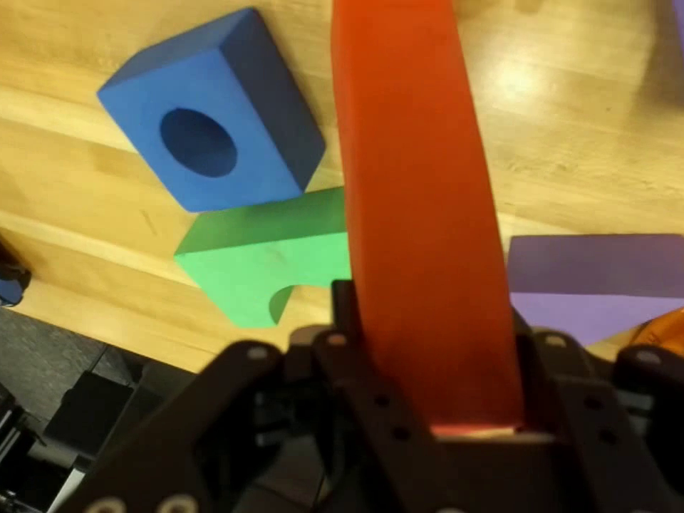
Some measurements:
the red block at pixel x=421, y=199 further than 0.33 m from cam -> No
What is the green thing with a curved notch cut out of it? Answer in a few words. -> An arch-shaped toy block
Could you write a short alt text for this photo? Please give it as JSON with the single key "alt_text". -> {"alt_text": "A black gripper holds a long red block above a wooden table scattered with colourful blocks."}
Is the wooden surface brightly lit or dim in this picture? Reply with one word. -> Bright
